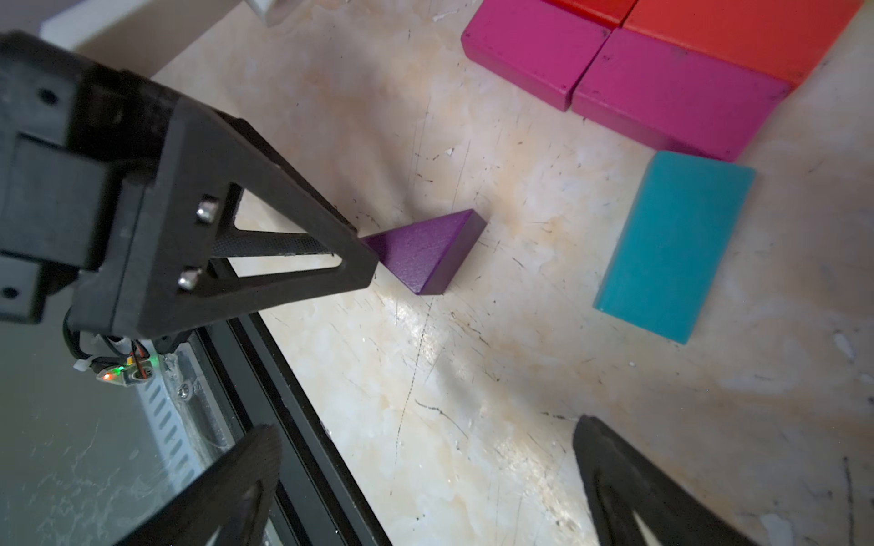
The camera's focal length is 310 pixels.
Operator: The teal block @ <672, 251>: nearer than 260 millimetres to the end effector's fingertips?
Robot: yes
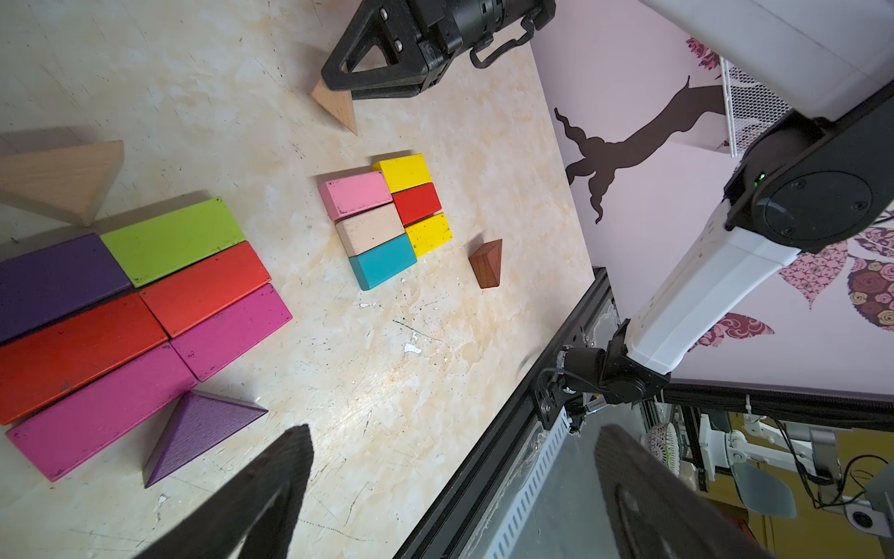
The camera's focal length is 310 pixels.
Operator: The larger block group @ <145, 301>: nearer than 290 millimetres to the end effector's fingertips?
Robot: yes
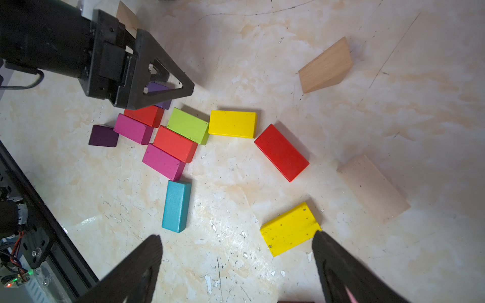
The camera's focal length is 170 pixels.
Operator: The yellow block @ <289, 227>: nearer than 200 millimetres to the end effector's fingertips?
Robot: yes
